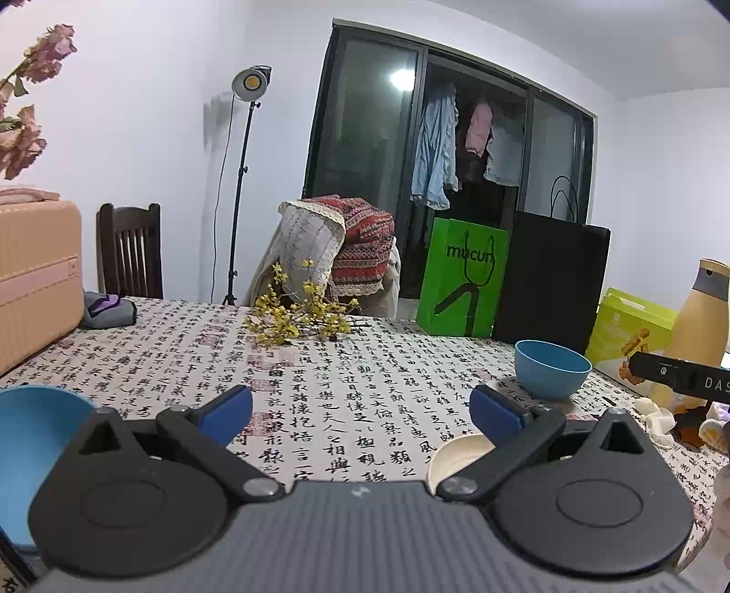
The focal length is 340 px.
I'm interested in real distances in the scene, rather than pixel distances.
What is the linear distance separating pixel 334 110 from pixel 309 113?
22.9 centimetres

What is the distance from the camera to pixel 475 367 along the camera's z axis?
64.5 cm

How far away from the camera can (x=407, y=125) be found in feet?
7.088

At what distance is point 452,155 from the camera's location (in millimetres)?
2749

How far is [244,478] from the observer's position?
2.41 inches

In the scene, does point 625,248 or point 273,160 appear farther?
point 625,248

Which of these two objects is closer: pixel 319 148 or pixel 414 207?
pixel 319 148

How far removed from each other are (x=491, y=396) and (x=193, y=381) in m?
0.439

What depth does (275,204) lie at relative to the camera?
1.960 m

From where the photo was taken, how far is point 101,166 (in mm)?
714

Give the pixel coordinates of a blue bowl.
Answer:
(551, 367)

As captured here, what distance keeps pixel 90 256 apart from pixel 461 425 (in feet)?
3.302

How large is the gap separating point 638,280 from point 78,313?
3518 millimetres

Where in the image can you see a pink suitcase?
(37, 283)

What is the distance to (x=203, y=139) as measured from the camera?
5.337ft

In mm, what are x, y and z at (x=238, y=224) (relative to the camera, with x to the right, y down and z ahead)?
(-736, -471, 1907)

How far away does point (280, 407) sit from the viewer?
423 mm

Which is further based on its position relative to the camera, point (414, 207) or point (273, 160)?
point (414, 207)

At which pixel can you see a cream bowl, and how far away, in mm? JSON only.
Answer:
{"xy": [456, 459], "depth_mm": 317}

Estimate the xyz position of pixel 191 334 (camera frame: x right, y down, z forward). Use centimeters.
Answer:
(-32.9, 5.9, 60.0)
